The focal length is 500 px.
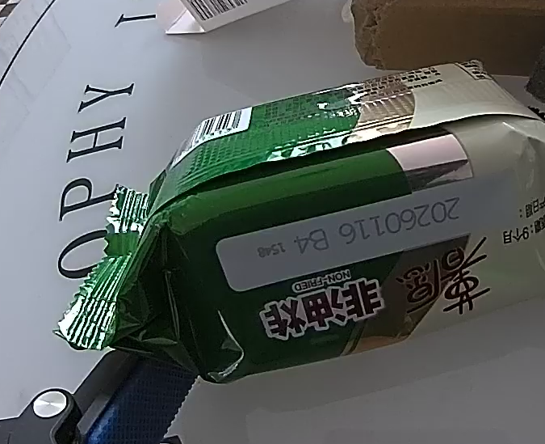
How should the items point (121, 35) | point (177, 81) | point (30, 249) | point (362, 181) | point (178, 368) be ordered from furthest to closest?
point (121, 35) > point (177, 81) > point (30, 249) > point (178, 368) > point (362, 181)

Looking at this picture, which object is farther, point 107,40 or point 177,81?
point 107,40

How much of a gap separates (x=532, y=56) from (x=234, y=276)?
10.8 centimetres

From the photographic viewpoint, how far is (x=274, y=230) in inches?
3.19

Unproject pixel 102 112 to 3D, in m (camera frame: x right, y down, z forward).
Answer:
(-0.063, -0.037, 0.170)

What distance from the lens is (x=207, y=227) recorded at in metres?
0.081

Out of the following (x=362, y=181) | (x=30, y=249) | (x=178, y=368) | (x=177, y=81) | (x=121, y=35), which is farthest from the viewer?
(x=121, y=35)

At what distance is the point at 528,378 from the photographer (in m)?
0.097

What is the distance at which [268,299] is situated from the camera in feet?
0.281

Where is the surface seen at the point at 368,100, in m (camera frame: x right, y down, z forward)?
(0.018, -0.023, 0.093)

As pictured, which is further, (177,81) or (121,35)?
(121,35)

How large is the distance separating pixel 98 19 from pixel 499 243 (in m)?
0.195

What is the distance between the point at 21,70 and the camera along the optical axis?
0.200m

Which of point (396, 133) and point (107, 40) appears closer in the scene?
point (396, 133)

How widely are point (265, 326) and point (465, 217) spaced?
0.040 m

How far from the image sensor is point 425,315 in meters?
0.088

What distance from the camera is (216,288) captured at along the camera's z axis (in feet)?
0.278

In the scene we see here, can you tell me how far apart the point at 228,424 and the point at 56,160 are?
4.25 inches

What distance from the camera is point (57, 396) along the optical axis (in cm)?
8.2

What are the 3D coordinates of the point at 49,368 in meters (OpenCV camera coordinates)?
(-0.065, 0.041, 0.127)

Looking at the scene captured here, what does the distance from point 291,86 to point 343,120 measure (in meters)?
0.071

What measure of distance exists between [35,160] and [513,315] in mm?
161

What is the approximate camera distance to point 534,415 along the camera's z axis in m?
0.092
